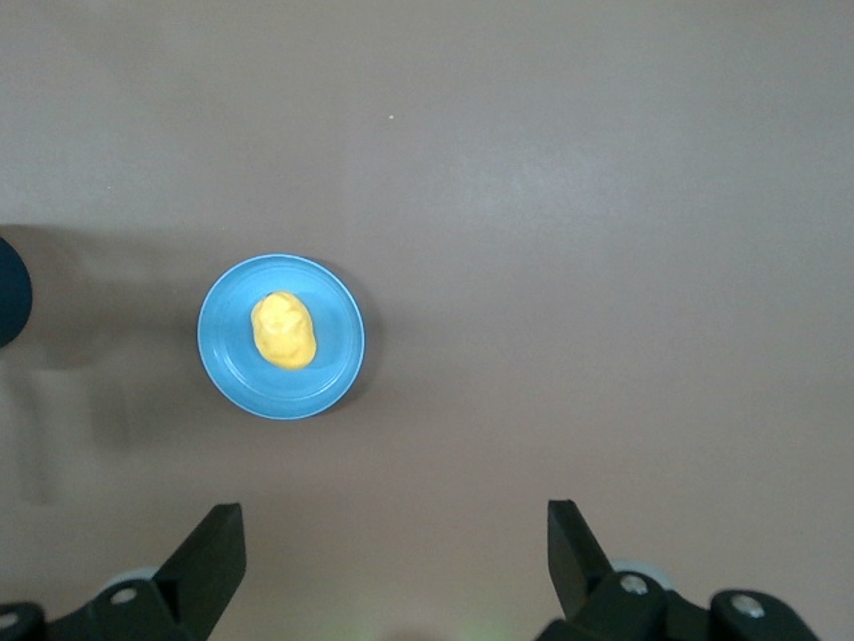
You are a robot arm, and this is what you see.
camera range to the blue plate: 62.9 centimeters
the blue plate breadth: 19.6 centimeters
